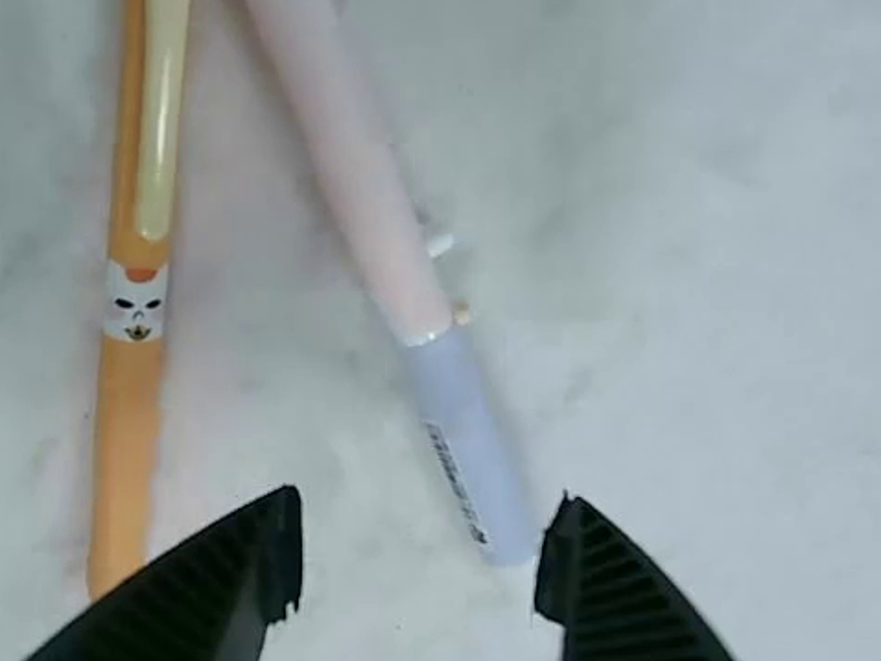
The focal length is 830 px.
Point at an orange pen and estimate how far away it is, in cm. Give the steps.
Location: (144, 231)
Opposite edges: (107, 264), (167, 269)
Span in pixels = √((167 − 107)² + (269 − 264)²) = 60 px
True span ≈ 1.1 cm
Depth = focal length × true span ÷ span in pixels = 830 × 1.1 ÷ 60 = 15.2 cm
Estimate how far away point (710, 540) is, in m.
0.176
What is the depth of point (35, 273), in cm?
15.5
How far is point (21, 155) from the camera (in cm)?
14.6
